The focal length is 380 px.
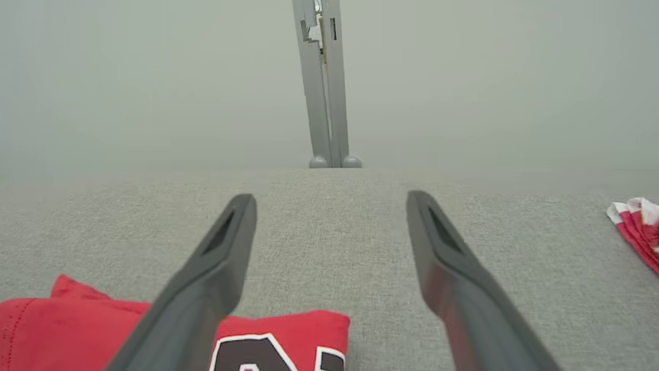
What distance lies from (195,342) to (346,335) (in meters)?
0.154

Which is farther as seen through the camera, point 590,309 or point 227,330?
point 590,309

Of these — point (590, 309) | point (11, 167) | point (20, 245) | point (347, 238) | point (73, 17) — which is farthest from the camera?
point (11, 167)

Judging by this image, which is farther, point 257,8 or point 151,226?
point 257,8

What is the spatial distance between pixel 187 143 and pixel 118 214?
43.9 cm

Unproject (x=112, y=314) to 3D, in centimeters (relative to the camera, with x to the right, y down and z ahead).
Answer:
(-13.0, 7.7, 22.1)

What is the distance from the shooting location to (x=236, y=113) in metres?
0.757

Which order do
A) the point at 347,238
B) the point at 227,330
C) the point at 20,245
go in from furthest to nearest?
the point at 20,245, the point at 347,238, the point at 227,330

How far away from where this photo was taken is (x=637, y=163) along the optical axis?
0.684 meters

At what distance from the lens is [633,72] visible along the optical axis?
61.1 cm

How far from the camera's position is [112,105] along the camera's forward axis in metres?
0.790

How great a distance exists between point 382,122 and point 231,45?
1.048ft

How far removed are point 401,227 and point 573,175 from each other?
0.211 m

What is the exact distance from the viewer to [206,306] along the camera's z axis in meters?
0.076

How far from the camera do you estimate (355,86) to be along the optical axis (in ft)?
2.283

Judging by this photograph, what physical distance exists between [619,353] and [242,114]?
0.681 meters

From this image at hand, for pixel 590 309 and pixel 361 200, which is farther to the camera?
pixel 361 200

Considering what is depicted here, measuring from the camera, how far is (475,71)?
650mm

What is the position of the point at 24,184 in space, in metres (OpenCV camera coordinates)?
(-0.428, -0.001, 0.507)

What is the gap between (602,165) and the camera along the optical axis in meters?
0.696

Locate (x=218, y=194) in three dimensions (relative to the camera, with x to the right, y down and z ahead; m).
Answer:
(-0.124, 0.010, 0.416)

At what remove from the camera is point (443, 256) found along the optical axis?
8.3 centimetres

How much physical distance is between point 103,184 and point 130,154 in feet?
1.373
